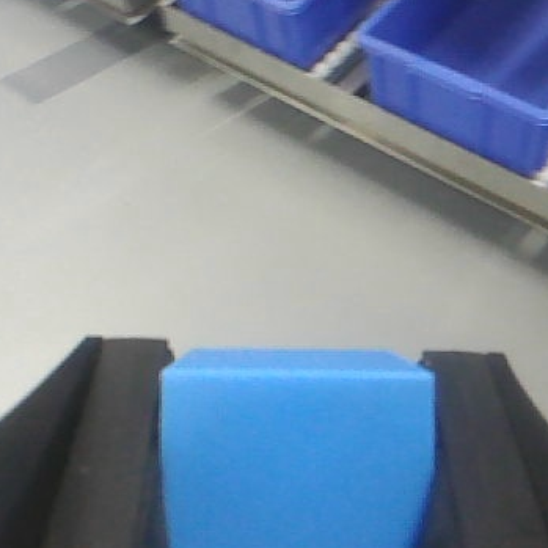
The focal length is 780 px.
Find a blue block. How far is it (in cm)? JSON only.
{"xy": [299, 449], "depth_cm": 10.9}
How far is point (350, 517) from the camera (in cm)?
11.1
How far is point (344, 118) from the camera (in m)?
1.440
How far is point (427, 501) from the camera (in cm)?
10.7
